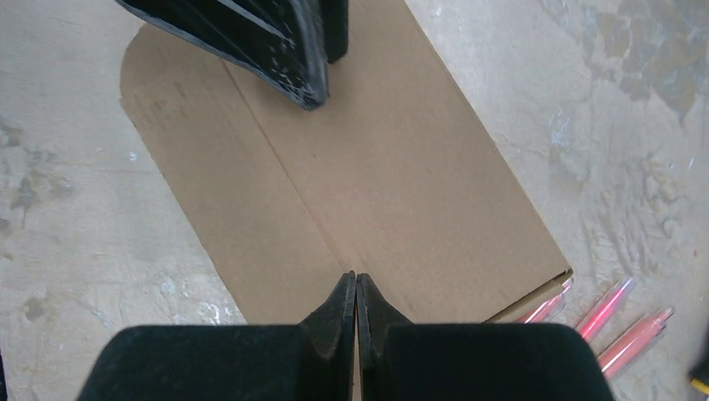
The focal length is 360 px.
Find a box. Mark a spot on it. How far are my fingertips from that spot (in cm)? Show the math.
Where the fingertips would meet: at (356, 269), depth ~ 14.8 cm
Box: at (365, 185), depth ~ 16.7 cm
Ahead = object depth - fingertip depth = 16.7 - 14.8 = 1.9 cm
Right of the fingertips ~ 0.4 cm
Down from the fingertips ~ -3.5 cm
Total distance = sqrt(ahead**2 + right**2 + down**2) = sqrt(1.9**2 + 0.4**2 + (-3.5)**2) = 4.0 cm
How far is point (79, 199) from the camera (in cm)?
21.8
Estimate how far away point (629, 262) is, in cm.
21.6
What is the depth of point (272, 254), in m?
0.164
